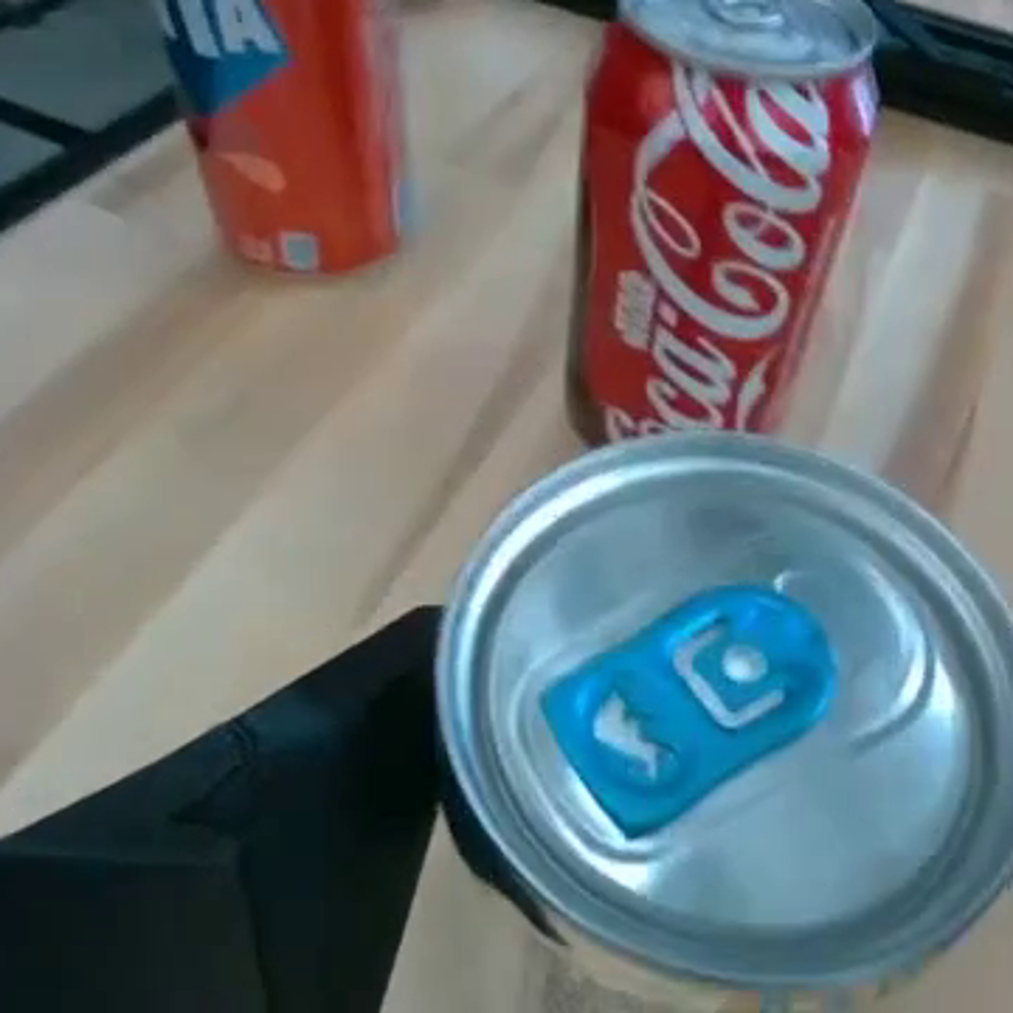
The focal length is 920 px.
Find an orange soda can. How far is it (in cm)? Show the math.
Pixel: (282, 60)
Opposite edges: (191, 140), (402, 124)
Apparent size = sqrt((402 - 191)^2 + (140 - 124)^2) = 212 px
Physical size: about 6.1 cm
Depth = focal length * physical size / apparent size = 920 * 6.1 / 212 = 26.5 cm
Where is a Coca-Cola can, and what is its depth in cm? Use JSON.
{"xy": [733, 94], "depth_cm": 17.6}
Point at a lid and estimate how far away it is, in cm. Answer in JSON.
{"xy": [780, 46], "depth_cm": 18.0}
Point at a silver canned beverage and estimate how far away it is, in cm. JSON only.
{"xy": [744, 718], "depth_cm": 7.6}
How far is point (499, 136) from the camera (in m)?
0.37
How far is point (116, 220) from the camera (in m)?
0.31
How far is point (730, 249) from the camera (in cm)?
19.6
